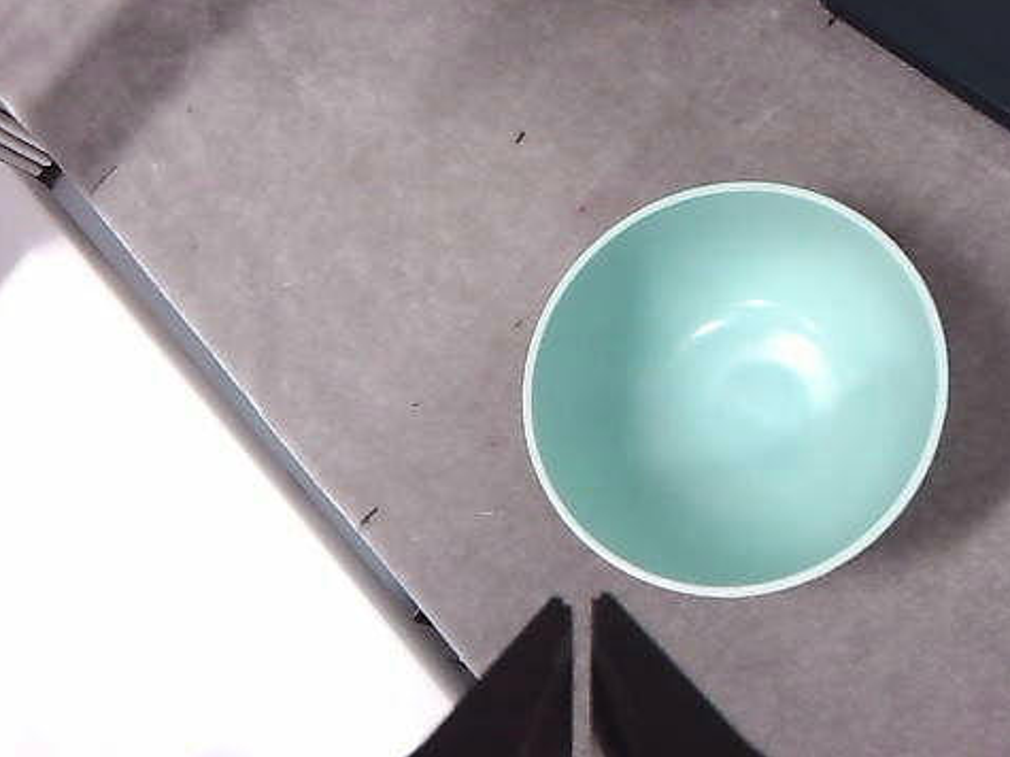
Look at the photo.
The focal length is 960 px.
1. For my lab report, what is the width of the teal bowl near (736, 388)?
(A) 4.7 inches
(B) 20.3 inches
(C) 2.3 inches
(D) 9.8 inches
(A) 4.7 inches
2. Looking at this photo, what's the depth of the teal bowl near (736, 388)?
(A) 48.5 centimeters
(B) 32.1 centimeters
(B) 32.1 centimeters
